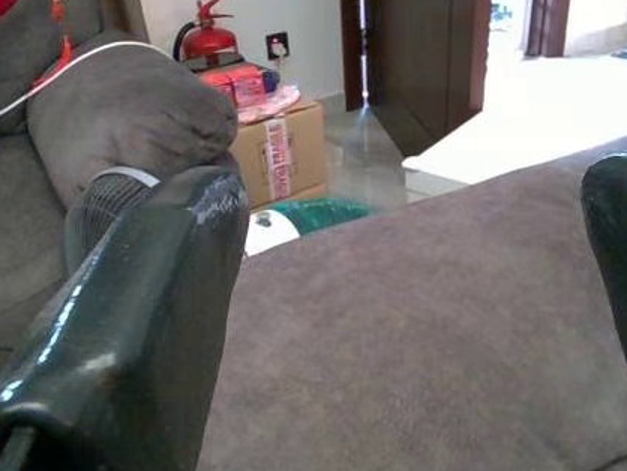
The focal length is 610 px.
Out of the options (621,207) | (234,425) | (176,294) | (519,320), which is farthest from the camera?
(519,320)

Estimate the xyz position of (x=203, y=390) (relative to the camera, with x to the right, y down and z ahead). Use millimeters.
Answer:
(-14, 20, 79)

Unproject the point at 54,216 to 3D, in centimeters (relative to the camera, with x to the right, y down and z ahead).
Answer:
(-38.3, -2.9, 90.1)

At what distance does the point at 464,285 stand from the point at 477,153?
0.707m

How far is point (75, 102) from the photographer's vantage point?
0.968 metres

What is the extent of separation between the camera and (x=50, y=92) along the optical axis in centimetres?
109.8

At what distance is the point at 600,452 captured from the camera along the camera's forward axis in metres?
0.466

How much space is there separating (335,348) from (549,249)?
0.729ft

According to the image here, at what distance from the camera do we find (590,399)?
0.466 metres

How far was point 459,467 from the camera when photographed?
1.369 feet

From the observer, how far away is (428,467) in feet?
1.345

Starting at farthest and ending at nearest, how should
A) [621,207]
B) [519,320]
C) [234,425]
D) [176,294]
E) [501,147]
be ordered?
[501,147] → [519,320] → [234,425] → [621,207] → [176,294]

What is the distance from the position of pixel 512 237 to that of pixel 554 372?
0.124 meters

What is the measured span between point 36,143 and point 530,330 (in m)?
0.897

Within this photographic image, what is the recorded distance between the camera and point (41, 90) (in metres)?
1.142

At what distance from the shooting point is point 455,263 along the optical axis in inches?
19.60

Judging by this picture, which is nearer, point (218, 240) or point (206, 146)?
point (218, 240)

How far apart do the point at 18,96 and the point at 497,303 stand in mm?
1050

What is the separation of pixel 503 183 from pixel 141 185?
39.3cm

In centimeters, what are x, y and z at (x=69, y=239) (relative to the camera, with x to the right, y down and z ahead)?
(-30.8, 0.4, 77.0)

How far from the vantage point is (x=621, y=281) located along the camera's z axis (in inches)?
3.46

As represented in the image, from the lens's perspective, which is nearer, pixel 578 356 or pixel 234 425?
pixel 234 425

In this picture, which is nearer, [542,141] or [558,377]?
[558,377]
